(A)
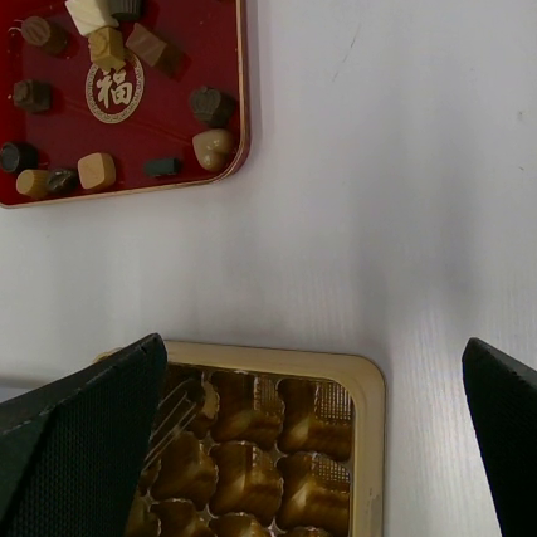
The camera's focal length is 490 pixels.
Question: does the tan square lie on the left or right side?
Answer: Left

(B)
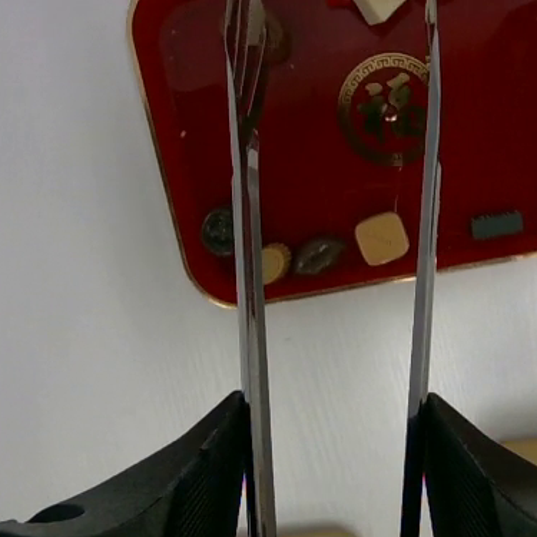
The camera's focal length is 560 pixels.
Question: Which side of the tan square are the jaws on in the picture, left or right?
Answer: Left

